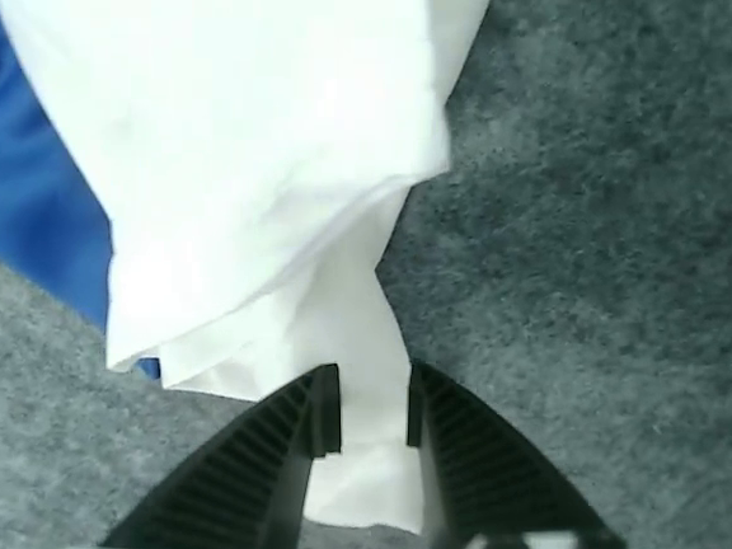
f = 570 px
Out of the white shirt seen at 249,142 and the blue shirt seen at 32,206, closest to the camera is the white shirt.
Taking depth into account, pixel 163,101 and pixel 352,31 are 3.3 centimeters apart.
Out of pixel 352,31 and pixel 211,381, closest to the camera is pixel 352,31.
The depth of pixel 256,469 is 9.6 centimeters.
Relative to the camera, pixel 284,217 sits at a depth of 9.7 centimeters.
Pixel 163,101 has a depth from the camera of 9.4 centimeters.
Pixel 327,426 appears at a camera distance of 12.3 centimeters.
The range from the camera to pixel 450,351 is 16.5 centimeters.
